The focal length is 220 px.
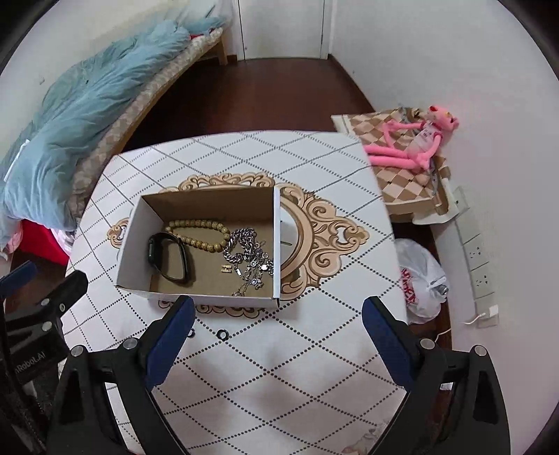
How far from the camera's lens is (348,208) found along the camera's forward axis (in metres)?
0.300

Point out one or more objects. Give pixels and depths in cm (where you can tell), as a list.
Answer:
- pink plush toy (412, 144): 59.0 cm
- small black ring (222, 333)
- plastic bag (421, 280): 51.5 cm
- black wristband (169, 259): 26.8 cm
- open cardboard box (135, 242): 22.3 cm
- beige bead bracelet (199, 226)

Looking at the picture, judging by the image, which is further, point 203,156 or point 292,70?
point 292,70

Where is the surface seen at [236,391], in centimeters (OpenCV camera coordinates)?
(-4.7, 17.6, 19.9)

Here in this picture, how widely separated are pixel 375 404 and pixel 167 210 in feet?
1.202

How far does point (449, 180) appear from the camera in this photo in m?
0.542

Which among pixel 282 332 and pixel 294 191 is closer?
pixel 282 332

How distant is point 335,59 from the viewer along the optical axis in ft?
4.941

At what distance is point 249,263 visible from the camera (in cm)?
26.6

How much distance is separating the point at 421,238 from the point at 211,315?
0.782 m

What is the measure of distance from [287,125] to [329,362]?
116.4 cm

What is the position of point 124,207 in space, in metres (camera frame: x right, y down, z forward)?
(-0.275, -0.054, 0.314)

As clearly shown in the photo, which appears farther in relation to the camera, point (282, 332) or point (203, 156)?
point (203, 156)

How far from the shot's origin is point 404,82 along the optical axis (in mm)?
660

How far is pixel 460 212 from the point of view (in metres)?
0.505

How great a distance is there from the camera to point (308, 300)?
0.246 metres

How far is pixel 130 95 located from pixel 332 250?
2.663ft

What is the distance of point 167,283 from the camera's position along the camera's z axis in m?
0.254
